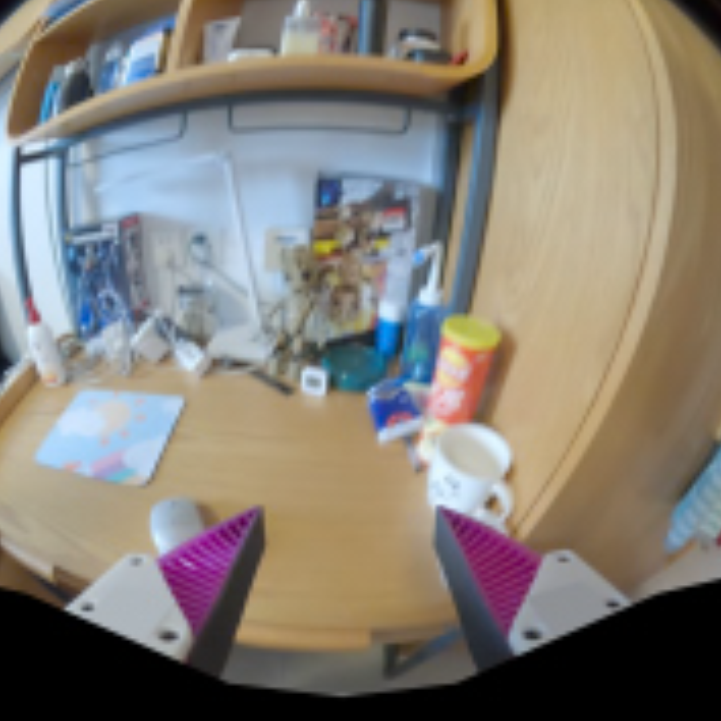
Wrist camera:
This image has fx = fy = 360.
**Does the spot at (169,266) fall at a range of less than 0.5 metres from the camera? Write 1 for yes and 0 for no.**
0

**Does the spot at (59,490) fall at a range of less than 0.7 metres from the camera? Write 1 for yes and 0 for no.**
1

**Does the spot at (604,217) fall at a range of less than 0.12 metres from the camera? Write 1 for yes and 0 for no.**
0

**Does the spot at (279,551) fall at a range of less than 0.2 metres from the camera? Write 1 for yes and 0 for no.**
0

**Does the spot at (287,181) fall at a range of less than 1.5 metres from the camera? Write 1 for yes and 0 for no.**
1

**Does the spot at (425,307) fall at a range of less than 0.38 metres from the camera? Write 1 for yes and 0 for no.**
0

